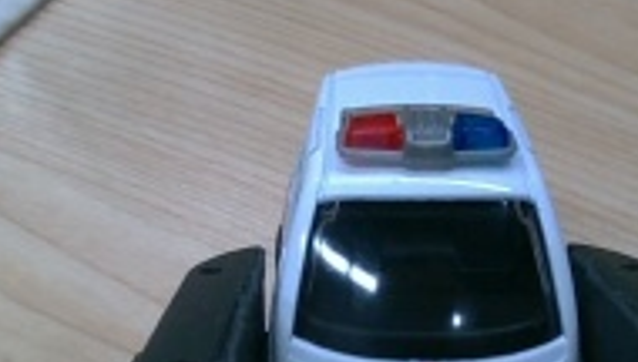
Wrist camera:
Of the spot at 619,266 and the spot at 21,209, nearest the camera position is the spot at 619,266.
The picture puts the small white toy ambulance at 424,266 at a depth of 83 mm.
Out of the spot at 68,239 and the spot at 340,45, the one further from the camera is the spot at 340,45.
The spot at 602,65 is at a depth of 167 mm.
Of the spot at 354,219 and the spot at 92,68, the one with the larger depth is the spot at 92,68.
